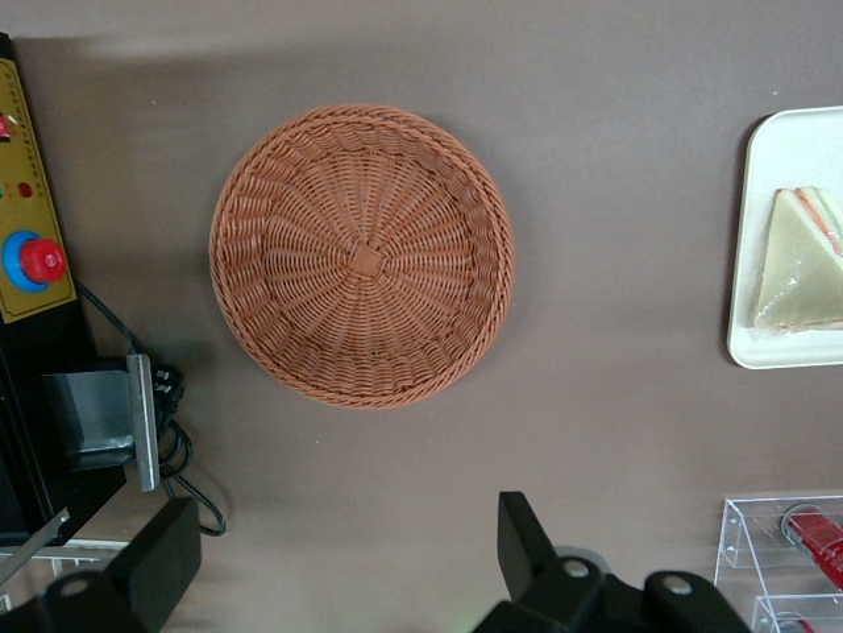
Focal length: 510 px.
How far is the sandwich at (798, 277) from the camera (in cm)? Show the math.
Real span ≈ 14.5 cm
Endpoints: (798, 187), (798, 330)
Span in the image = 330 − 187 = 143 px
Distance = focal length × real span / span in the image = 510 × 14.5 / 143 = 51.7 cm
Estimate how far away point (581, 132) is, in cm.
50.4
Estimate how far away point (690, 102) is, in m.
0.495
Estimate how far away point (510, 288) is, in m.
0.494
